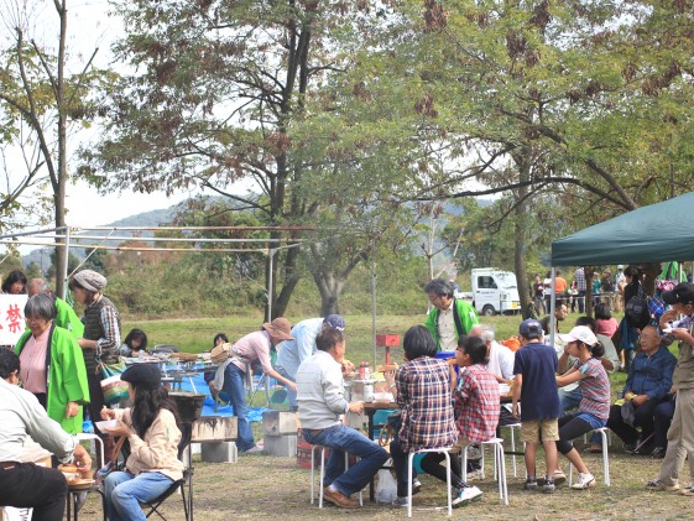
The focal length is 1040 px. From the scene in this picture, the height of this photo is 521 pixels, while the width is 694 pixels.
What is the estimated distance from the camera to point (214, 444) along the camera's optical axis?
32.4 ft

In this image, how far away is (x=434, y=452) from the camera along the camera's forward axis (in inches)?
290

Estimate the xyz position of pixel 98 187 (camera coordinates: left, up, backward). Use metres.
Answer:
(4.88, 1.43, -20.51)

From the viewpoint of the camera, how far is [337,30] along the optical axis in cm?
1965

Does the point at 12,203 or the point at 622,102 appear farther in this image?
the point at 12,203

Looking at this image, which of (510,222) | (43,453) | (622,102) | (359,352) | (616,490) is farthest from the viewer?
(359,352)

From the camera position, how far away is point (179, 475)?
19.8 ft

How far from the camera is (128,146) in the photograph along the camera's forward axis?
66.0 feet

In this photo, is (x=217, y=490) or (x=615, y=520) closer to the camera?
(x=615, y=520)

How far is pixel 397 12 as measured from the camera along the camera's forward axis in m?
17.1

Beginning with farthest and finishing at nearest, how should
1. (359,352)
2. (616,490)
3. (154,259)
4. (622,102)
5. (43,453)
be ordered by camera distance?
1. (154,259)
2. (359,352)
3. (622,102)
4. (616,490)
5. (43,453)

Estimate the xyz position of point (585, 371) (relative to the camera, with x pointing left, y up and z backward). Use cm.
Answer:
(-190, -89, -826)

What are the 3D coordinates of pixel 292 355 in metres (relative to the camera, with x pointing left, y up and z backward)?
(0.57, -0.99, -10.88)

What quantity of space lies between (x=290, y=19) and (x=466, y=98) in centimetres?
886

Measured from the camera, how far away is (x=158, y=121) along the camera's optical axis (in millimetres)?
20036

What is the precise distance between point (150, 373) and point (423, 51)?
8.91m

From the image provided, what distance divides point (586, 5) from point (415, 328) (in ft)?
30.8

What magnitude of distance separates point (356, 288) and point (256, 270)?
42.5ft

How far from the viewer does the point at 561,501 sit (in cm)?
757

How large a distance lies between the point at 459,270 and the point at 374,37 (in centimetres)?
3356

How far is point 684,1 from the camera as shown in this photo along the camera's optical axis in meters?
13.8

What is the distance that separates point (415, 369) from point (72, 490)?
2431 millimetres

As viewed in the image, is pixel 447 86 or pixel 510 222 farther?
pixel 510 222
